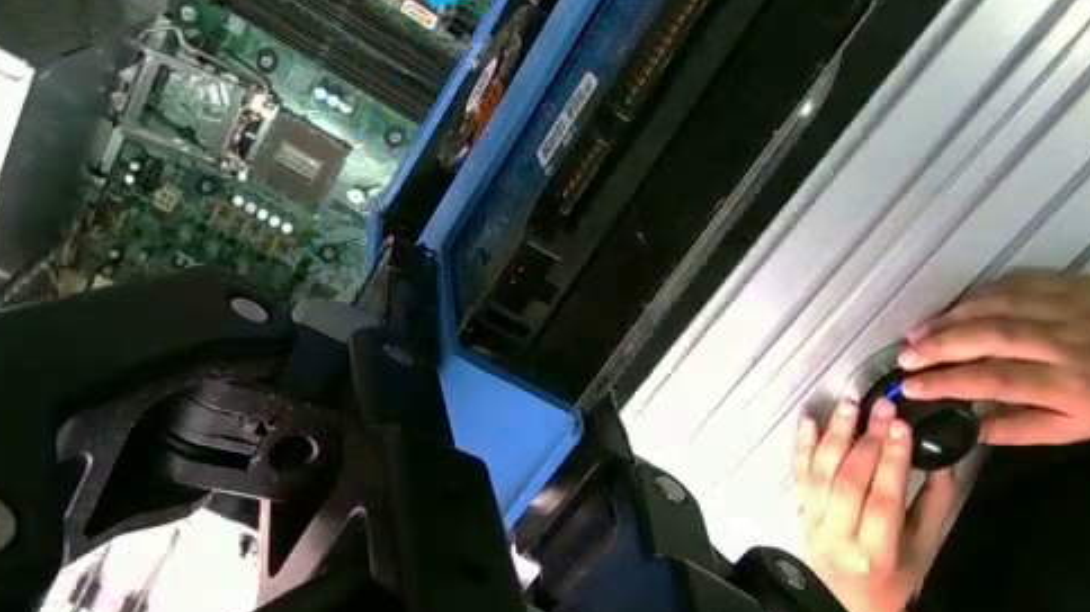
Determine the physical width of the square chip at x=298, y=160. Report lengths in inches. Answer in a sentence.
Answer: The physical width of the square chip at x=298, y=160 comes out to 1.7 in.
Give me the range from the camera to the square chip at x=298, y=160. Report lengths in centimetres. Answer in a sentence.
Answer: The square chip at x=298, y=160 lies at roughly 47.3 cm from the camera.
